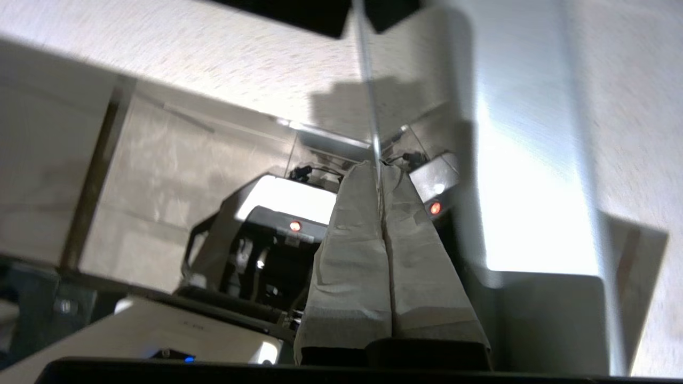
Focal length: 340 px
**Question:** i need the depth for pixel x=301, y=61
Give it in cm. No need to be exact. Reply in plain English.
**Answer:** Pixel x=301, y=61 has a depth from the camera of 36 cm.

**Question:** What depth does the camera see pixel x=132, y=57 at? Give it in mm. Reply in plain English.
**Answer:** From where the picture was taken, pixel x=132, y=57 is about 362 mm away.

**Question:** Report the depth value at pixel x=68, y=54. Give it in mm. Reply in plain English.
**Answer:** The distance between the lens and pixel x=68, y=54 is 362 mm.

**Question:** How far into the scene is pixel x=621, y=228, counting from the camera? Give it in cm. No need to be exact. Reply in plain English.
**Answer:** The camera sees pixel x=621, y=228 at a depth of 37 cm.

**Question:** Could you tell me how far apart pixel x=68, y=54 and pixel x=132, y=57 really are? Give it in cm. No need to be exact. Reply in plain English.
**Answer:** The estimated distance from pixel x=132, y=57 to pixel x=68, y=54 is 7 cm.

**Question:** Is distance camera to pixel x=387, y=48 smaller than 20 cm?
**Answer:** No

